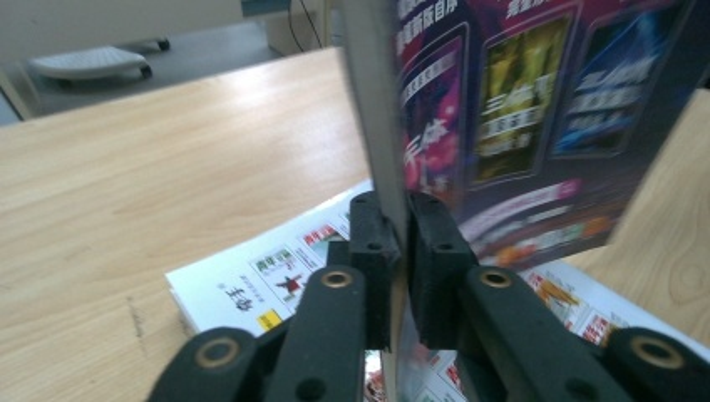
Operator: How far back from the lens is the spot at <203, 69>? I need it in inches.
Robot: 69 inches
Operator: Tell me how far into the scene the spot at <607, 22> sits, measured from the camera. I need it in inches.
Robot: 4 inches
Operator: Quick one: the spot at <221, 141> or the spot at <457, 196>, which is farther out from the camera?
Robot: the spot at <221, 141>
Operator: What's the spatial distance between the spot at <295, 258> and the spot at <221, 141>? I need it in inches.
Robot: 7 inches
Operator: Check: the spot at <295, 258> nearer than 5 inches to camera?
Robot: no
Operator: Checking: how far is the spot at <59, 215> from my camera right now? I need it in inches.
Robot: 10 inches
